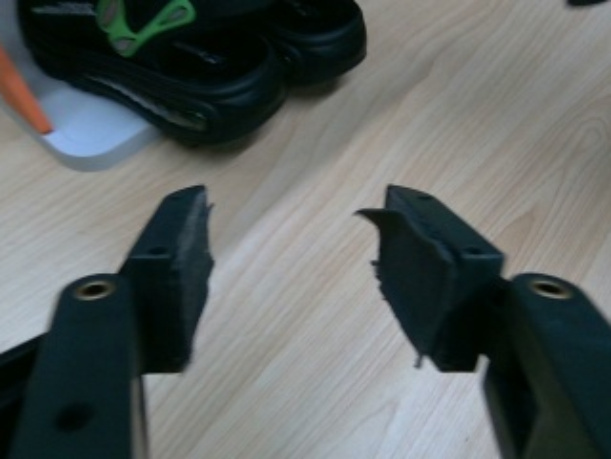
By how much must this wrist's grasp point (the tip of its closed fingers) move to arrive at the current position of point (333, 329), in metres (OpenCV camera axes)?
(0.013, 0.044, 0.079)

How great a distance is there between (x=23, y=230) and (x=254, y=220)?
4.43 inches

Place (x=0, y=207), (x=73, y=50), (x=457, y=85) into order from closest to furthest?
(x=0, y=207)
(x=73, y=50)
(x=457, y=85)

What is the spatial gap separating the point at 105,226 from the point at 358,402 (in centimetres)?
14.3

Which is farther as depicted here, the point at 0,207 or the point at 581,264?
the point at 581,264

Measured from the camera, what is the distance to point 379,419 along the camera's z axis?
0.571 ft

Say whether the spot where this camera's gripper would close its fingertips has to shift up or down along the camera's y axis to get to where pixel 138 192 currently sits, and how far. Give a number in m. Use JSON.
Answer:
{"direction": "up", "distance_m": 0.022}

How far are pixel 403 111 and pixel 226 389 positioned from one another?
0.207 meters

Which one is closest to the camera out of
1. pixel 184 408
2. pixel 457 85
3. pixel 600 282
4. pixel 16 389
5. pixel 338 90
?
pixel 16 389

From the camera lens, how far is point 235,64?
0.212 meters

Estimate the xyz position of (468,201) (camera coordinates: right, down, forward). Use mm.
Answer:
(93, -16, 248)

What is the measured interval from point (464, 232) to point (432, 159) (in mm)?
186

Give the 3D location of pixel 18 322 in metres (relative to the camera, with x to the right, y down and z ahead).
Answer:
(-0.123, 0.040, 0.166)

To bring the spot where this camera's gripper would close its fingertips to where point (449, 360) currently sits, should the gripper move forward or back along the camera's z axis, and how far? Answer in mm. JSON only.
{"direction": "back", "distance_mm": 25}

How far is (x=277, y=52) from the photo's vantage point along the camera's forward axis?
0.232 meters

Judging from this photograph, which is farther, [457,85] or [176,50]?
[457,85]

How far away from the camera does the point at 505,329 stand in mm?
77

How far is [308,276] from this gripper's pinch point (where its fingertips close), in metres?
0.094

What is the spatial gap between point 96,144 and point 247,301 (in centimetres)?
11.5

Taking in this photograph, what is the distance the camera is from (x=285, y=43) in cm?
23.1

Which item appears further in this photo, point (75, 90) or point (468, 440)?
point (75, 90)

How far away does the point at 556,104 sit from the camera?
12.40 inches

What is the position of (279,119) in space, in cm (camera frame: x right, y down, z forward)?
(-1.6, -6.8, 25.7)

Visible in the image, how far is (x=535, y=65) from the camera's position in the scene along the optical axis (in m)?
0.338

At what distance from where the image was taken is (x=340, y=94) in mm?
280

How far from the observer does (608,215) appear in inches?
10.34

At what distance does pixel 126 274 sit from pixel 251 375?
11.2 centimetres
